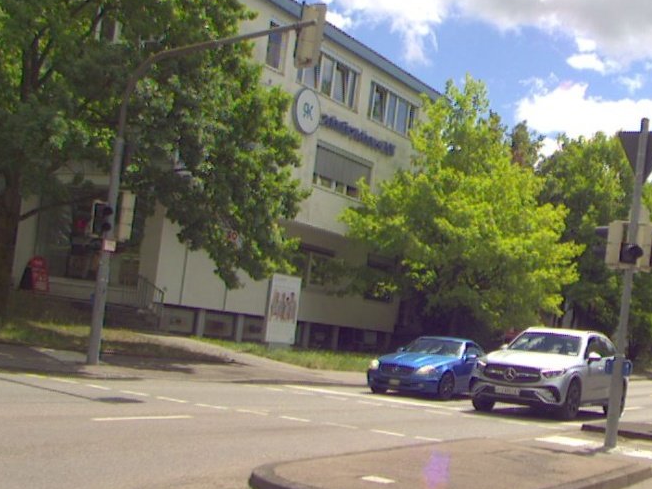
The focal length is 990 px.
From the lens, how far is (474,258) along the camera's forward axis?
3317 centimetres

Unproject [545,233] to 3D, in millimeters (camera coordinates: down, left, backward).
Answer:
(-380, -7542, -33171)

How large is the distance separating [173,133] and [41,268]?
13.1 meters

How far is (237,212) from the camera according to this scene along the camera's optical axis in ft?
80.4

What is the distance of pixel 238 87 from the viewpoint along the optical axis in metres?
22.7

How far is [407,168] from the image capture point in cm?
3986

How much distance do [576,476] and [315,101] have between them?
85.6 feet

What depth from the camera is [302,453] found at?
948 cm

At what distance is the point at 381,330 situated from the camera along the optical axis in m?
41.2

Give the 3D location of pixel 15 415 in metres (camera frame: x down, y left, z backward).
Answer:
(1.72, 3.17, -10.70)

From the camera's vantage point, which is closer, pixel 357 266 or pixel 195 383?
pixel 195 383

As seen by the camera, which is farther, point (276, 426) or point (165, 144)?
point (165, 144)

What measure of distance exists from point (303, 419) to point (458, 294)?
20.4 meters

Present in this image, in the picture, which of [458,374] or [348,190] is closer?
[458,374]

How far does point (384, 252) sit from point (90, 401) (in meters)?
21.8

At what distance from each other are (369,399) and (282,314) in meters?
10.0

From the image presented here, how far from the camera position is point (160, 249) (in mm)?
30123

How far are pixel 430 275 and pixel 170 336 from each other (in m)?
14.2

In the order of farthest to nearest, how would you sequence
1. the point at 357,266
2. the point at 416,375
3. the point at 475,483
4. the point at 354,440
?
the point at 357,266 → the point at 416,375 → the point at 354,440 → the point at 475,483

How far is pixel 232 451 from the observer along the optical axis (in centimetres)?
928

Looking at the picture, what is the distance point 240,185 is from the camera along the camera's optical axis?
21.1 m

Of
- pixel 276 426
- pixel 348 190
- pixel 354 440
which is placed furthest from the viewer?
pixel 348 190

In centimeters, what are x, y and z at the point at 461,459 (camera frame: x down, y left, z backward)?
(196, -128, -916)
